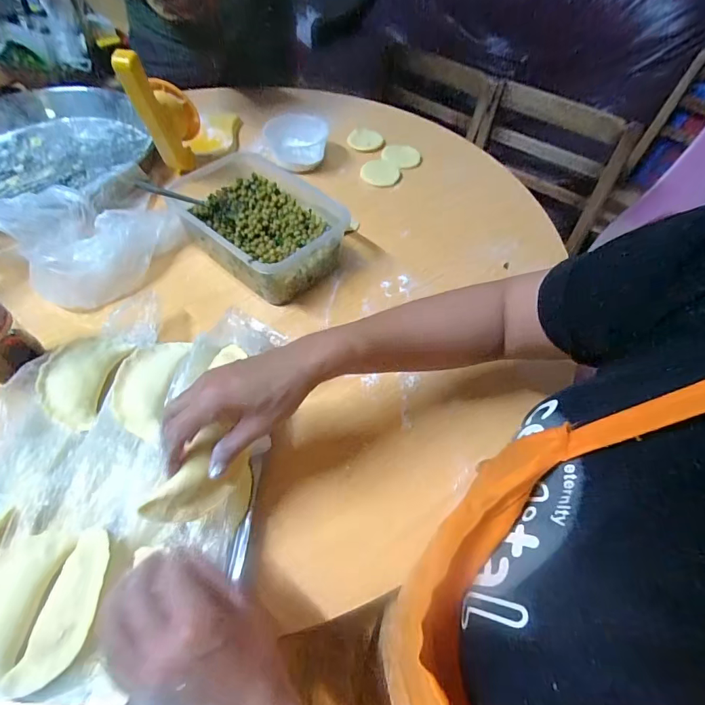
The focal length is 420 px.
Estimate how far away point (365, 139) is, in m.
0.805
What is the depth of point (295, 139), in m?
0.725
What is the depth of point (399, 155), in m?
0.786
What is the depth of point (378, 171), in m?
0.751
